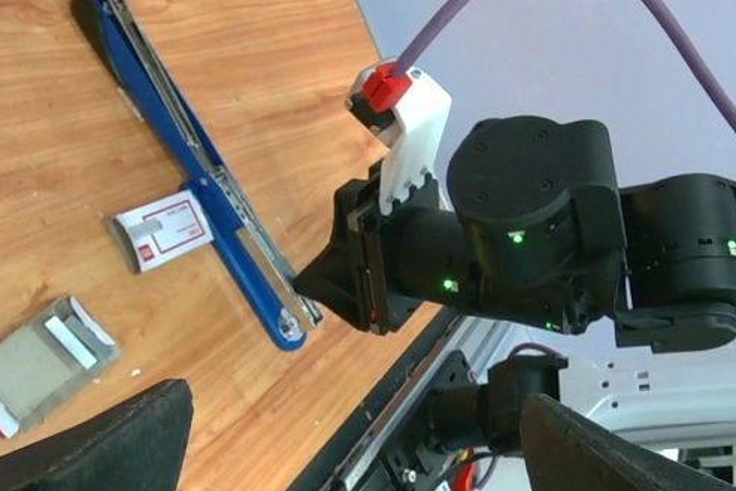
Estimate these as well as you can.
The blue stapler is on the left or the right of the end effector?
left

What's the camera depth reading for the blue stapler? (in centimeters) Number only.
44.4

